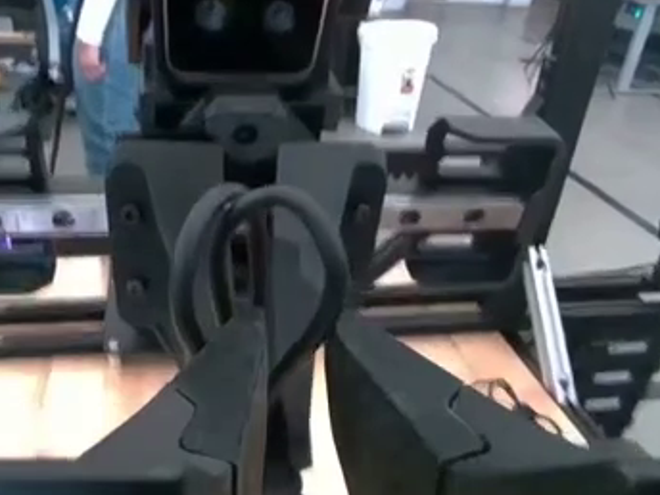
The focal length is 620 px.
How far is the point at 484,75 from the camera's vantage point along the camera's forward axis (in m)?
4.45

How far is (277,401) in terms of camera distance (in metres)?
0.12

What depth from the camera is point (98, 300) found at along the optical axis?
24.88 inches

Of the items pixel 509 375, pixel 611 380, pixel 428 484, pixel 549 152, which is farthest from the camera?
pixel 611 380

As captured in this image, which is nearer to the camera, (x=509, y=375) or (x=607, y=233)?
(x=509, y=375)

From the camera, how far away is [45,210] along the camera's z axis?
16.3 cm

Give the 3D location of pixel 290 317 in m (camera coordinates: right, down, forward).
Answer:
(-0.009, 0.015, 0.135)

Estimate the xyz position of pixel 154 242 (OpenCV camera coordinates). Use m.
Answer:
(-0.046, -0.001, 0.156)

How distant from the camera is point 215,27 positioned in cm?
16.2

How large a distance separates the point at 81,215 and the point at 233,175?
1.76 inches

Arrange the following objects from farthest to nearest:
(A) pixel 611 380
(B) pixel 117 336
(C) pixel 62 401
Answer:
(A) pixel 611 380, (B) pixel 117 336, (C) pixel 62 401

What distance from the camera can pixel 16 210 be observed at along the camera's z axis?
0.16 metres

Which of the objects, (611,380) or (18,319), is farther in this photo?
(611,380)

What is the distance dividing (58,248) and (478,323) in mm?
591

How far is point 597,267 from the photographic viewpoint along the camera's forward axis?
8.508ft

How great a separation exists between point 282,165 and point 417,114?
3.85 m

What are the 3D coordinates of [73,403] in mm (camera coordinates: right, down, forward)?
(-228, 140, 530)

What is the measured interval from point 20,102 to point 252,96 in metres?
1.81

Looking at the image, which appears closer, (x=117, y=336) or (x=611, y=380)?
(x=117, y=336)

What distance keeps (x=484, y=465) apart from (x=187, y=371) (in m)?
0.04

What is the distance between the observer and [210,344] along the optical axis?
0.287ft

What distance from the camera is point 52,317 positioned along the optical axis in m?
0.60

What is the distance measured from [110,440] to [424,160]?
0.15 metres
